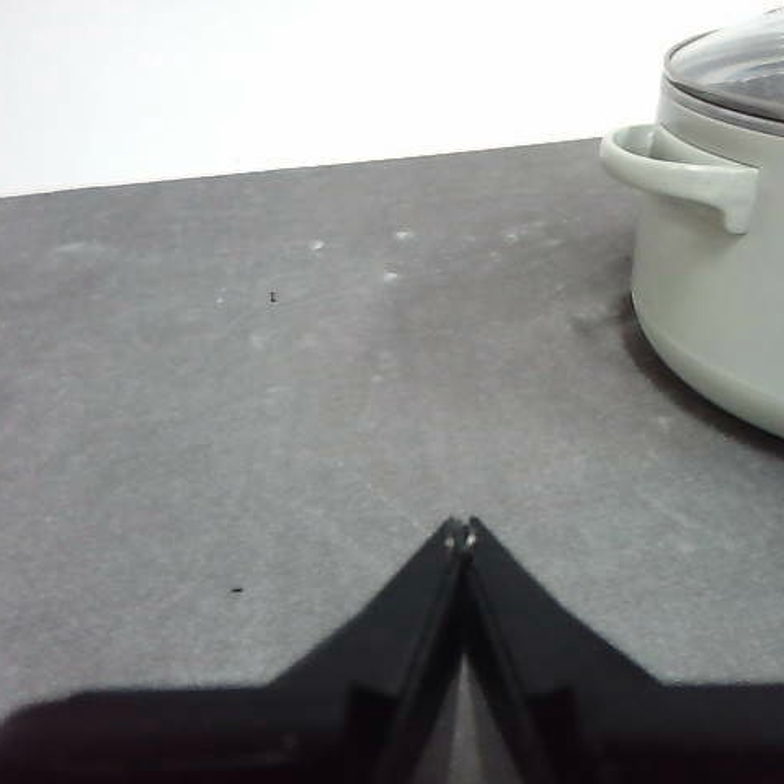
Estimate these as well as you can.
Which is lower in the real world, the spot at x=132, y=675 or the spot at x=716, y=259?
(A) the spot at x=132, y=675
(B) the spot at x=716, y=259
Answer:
A
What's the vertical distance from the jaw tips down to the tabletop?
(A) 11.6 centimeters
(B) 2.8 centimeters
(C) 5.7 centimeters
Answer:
A
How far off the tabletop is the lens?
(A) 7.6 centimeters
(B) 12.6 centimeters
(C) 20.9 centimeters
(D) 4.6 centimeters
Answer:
C
